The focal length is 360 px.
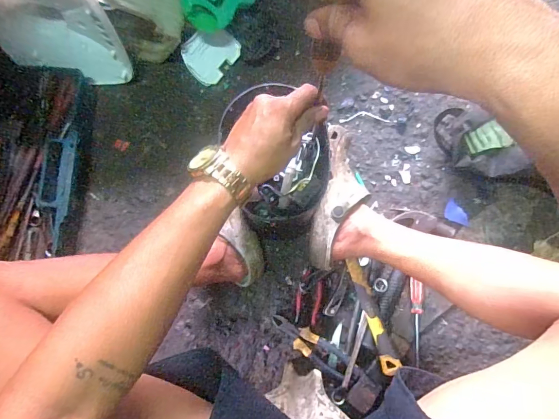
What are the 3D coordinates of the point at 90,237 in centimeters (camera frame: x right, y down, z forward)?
(-38.2, 5.6, 73.3)

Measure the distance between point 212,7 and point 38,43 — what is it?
36.1 centimetres

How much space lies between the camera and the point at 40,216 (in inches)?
27.70

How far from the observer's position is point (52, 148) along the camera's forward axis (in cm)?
70.5

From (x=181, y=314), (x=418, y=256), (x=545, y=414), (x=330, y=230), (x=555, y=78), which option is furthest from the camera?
(x=181, y=314)

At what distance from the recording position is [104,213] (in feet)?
2.451

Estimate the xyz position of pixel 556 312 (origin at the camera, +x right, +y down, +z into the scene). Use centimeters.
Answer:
(33.7, 12.5, 44.1)

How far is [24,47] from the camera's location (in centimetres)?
71.5

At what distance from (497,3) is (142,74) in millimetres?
745

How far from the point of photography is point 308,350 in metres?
0.696

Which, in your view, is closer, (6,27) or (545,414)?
(545,414)

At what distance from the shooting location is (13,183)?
677 mm

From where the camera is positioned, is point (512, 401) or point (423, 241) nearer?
point (512, 401)

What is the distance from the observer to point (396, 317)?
0.708m

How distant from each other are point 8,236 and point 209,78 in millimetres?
493

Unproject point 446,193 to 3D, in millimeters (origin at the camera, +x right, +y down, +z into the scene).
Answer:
(343, -33, 743)

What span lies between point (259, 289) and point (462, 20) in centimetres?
63.1

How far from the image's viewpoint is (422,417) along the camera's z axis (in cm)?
42.3

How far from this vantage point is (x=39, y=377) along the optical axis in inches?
9.97

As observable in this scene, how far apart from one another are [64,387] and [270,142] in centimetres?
26.2

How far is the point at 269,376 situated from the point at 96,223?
0.462 meters

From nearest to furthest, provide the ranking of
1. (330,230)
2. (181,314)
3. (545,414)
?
(545,414), (330,230), (181,314)

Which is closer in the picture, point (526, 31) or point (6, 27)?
point (526, 31)
